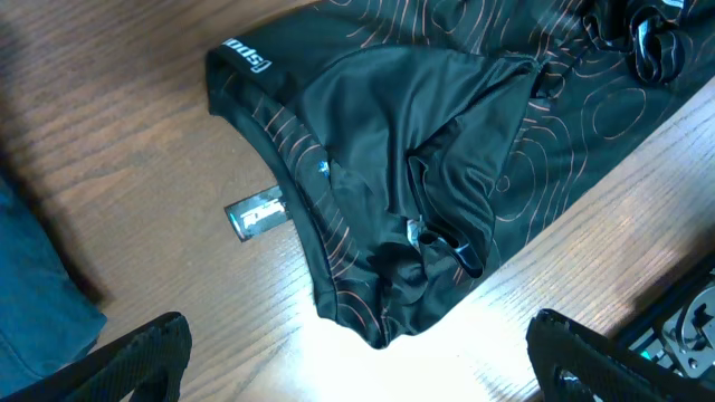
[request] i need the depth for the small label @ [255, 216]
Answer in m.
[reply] about 0.290 m
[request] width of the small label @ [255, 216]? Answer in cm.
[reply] about 2.9 cm
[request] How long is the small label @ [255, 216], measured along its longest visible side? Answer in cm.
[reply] about 4.5 cm
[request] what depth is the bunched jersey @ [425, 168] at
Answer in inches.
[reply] about 11.9 in
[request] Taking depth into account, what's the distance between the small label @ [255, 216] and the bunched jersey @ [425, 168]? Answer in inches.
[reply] about 5.7 in
